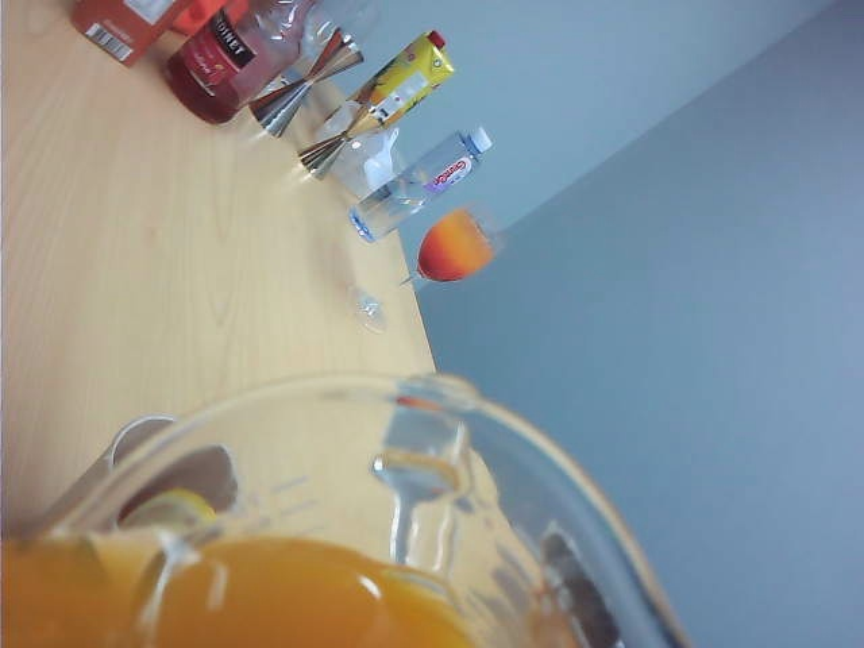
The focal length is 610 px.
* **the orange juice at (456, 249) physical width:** 9.1 centimeters
